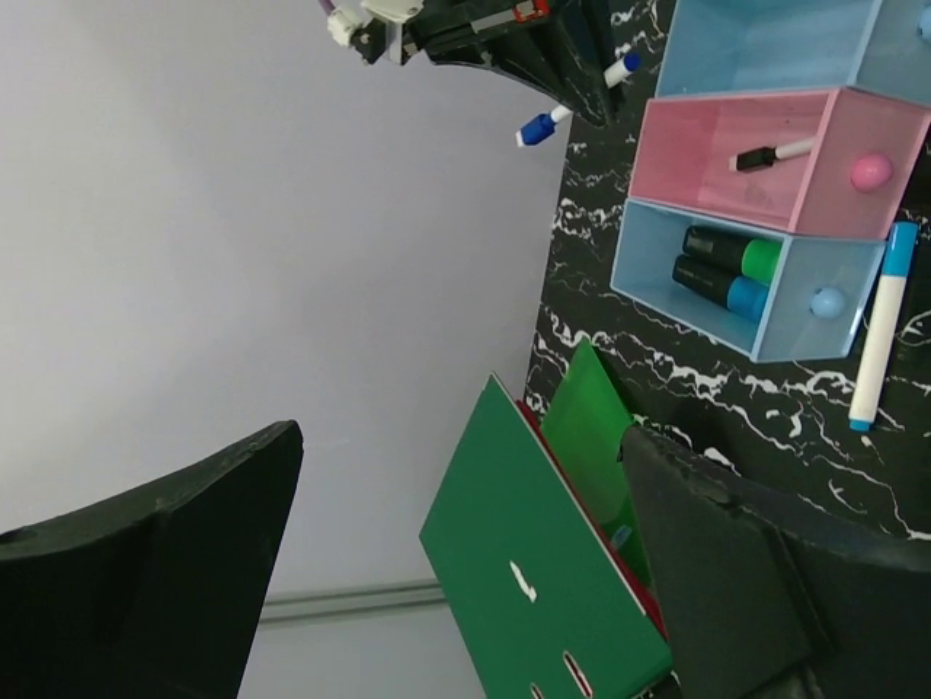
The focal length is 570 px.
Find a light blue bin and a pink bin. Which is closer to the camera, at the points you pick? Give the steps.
Light blue bin: at (790, 334), depth ≈ 33.2 cm
Pink bin: at (806, 195), depth ≈ 30.1 cm
Comparison: 30.1 < 33.2
Closer to the camera: pink bin
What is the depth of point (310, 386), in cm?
66.3
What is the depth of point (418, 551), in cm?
79.2
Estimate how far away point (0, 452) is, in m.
0.567
